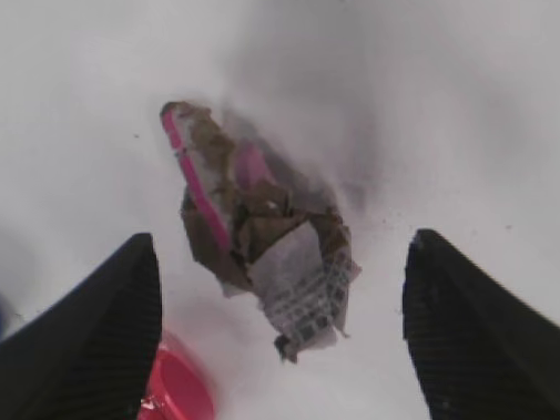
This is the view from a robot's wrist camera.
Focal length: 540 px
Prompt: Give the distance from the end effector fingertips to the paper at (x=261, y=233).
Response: ~0.6 cm.

